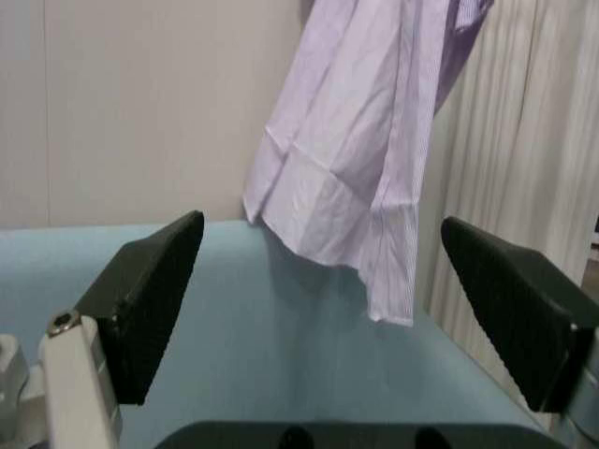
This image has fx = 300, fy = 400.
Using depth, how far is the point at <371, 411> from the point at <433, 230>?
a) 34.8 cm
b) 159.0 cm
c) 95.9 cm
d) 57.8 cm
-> d
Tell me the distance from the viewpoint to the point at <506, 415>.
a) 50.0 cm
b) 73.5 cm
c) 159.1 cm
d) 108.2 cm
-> a
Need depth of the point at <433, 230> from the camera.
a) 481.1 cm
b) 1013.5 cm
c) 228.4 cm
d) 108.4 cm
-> d
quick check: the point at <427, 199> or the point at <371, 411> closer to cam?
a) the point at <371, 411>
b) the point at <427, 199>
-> a
